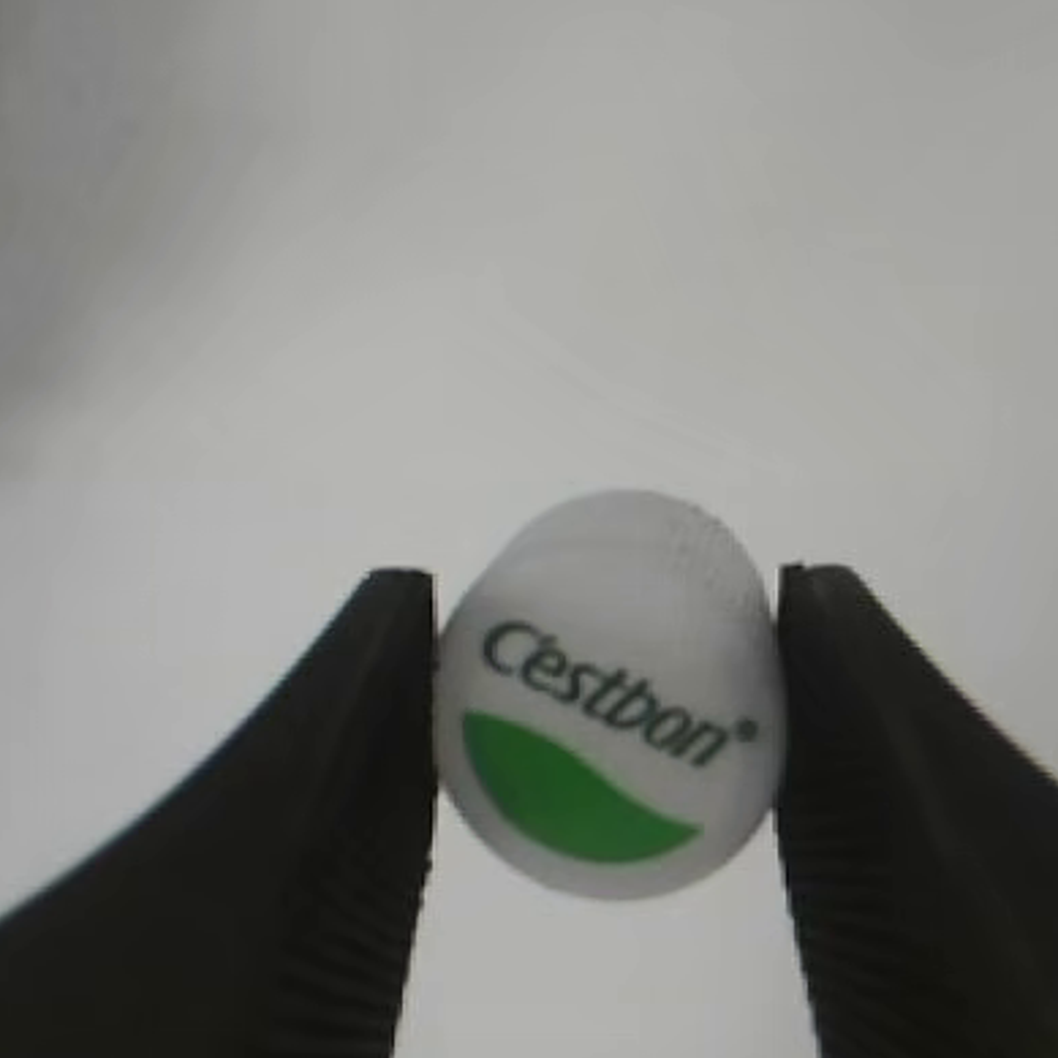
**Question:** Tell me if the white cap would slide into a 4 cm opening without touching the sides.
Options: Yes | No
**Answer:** Yes

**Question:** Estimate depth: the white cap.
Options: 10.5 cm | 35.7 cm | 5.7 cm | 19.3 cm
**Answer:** 10.5 cm

